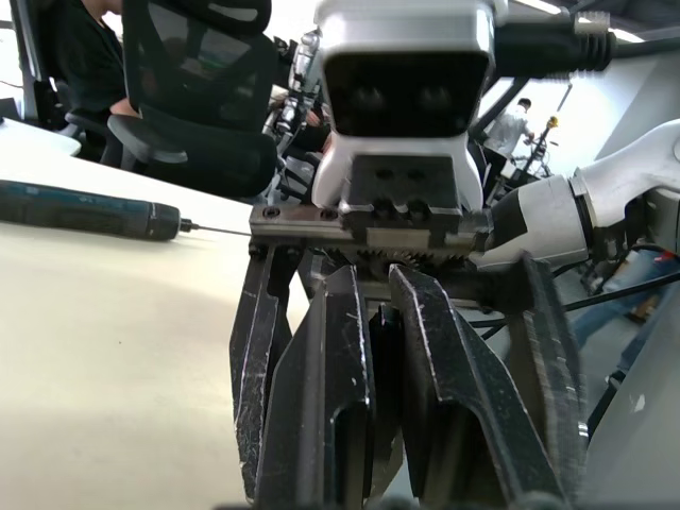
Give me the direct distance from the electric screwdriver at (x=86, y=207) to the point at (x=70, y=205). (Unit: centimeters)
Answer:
I get 1.3cm.
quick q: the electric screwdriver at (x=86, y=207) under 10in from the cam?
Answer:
No.
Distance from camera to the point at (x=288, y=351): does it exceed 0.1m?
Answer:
No.
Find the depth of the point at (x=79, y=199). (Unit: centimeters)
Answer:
It's roughly 40.5cm from the lens.
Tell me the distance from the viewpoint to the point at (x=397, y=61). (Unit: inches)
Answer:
Maybe 3.8in.
